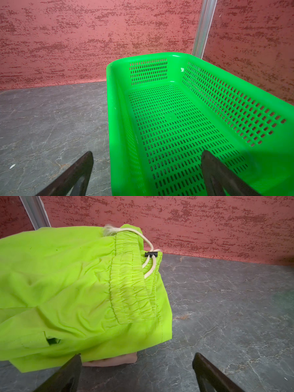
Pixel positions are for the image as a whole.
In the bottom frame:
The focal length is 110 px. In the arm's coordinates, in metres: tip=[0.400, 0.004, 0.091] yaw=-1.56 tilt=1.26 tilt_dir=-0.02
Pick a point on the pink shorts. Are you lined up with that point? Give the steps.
Pink shorts: at (115, 361)
Going straight down, the gripper lands at: (129, 382)
Offset right in the picture ≈ -0.022 m
Offset up in the picture ≈ 0.021 m
Picture right, in the arm's axes = (cos(yaw), sin(yaw)) = (cos(-1.56), sin(-1.56)) = (0.011, -1.000)
Picture up, in the arm's axes = (-sin(yaw), cos(yaw)) = (1.000, 0.011)
Move = offset right × picture right + offset up × picture up = -0.022 × (0.011, -1.000) + 0.021 × (1.000, 0.011) = (0.021, 0.022) m
Target = tip + move = (0.400, 0.004) + (0.021, 0.022) = (0.421, 0.026) m
Length of the move = √(0.021² + 0.022²) = 0.030 m
Lined up (within 0.02 m)? 0.030 ≥ 0.02, so no
